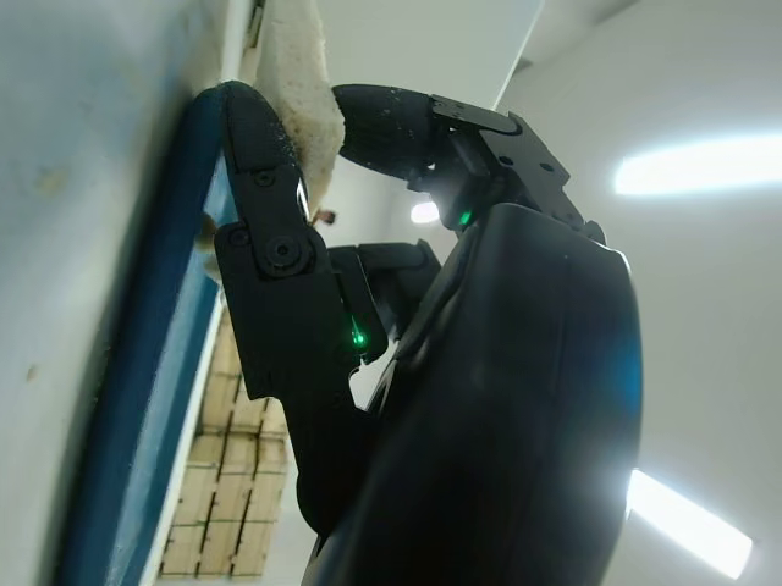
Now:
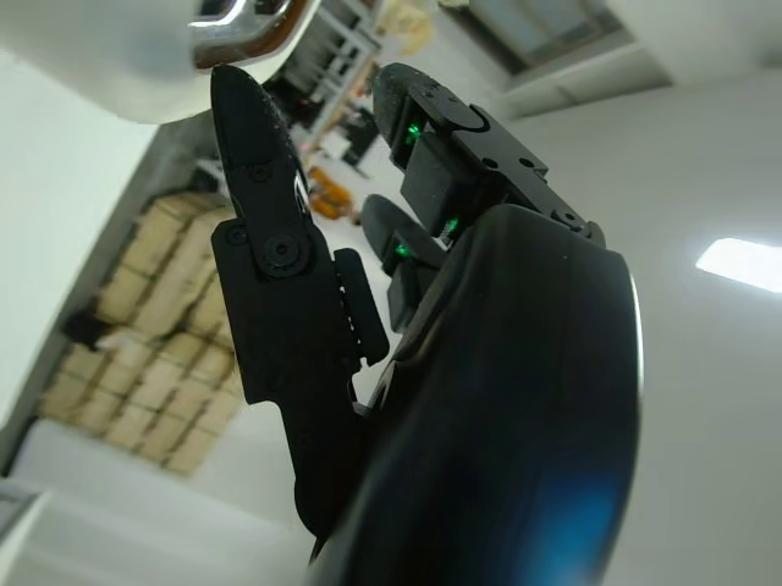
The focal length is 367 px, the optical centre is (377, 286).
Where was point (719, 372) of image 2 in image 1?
[673, 270]
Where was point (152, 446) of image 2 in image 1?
[211, 560]
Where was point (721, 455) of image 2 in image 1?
[706, 332]
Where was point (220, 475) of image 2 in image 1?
[289, 560]
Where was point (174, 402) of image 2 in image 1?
[217, 505]
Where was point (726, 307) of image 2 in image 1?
[654, 217]
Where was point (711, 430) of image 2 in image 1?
[689, 316]
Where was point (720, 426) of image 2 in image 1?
[694, 310]
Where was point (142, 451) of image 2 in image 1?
[203, 570]
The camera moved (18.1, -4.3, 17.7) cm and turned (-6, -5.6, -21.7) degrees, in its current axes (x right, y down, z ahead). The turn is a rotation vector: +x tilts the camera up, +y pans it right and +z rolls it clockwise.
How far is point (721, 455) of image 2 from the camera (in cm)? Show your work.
Same point in image 1: (706, 332)
Lens distortion: too large to triangulate
Depth ≈ 151.5 cm
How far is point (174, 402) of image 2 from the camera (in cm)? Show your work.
Same point in image 1: (217, 505)
Lens distortion: small
Corrected for the turn = (217, 505) rotated by (6, 5.6, 21.7) degrees = (208, 388)
Disparity in x = 208 − 174 = 34 px
Pixels from centre = 208 − 377 = -169 px
Depth = (focal length × move right − pixels from centre × move ahead) / disparity = (367 × 18.1 − (-169) × 17.7) / 34 = (6642.7 − (-2991.3)) / 34 = 9634 / 34 = 283.4 cm
